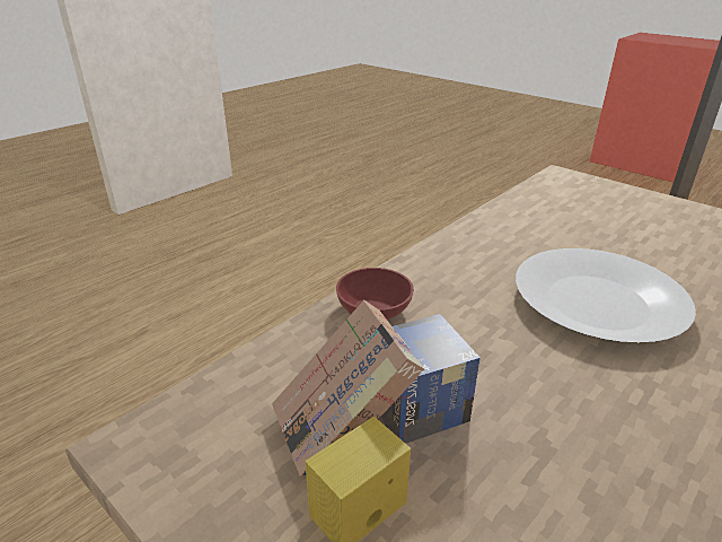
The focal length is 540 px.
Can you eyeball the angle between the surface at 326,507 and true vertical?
Approximately 0°.

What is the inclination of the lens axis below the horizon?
Approximately 32°.

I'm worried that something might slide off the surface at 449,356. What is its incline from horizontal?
Approximately 0°.

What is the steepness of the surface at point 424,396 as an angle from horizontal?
Approximately 90°.

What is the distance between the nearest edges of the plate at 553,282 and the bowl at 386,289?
Approximately 13.9 cm.

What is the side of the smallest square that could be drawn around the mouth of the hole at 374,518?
Approximately 1.8 cm.

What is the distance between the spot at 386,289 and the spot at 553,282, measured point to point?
Approximately 23.5 cm.

